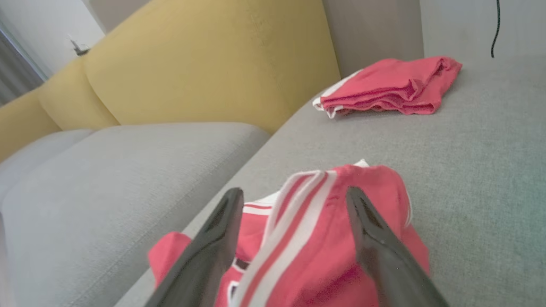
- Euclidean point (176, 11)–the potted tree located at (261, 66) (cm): Not in view.
- distance from camera to the yellow backrest located at (208, 51) (cm): 67.9
